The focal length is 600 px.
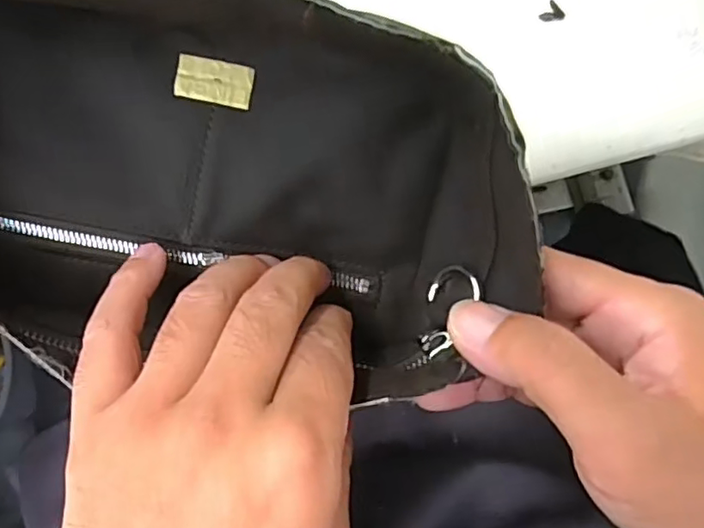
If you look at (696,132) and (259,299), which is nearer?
(259,299)

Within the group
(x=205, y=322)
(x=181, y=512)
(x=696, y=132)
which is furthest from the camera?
(x=696, y=132)

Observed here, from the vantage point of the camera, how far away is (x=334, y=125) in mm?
224

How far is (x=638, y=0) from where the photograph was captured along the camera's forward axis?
26.9cm

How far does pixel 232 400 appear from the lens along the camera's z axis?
0.15 metres

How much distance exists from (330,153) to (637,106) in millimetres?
129

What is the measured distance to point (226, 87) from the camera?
0.22m

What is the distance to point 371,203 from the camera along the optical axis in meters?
0.23

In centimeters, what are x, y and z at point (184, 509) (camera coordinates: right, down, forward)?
(-4.1, 5.9, 13.9)

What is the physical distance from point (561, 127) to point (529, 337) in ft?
0.36

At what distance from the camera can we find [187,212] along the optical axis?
0.22 meters

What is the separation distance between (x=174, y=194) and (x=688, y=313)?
17.3cm

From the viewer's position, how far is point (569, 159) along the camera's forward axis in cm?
25.7

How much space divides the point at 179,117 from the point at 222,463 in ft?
0.43

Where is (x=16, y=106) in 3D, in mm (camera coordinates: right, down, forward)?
(-123, -58, 207)

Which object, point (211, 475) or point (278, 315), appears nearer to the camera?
point (211, 475)

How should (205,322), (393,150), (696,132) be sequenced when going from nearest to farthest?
(205,322) < (393,150) < (696,132)

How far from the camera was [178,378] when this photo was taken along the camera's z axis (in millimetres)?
160

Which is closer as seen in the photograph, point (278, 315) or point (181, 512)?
point (181, 512)

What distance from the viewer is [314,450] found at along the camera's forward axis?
149 millimetres

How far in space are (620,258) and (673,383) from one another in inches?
18.59

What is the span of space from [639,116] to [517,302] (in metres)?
0.11

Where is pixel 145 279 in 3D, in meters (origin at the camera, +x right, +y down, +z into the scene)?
(-0.068, 0.005, 0.189)
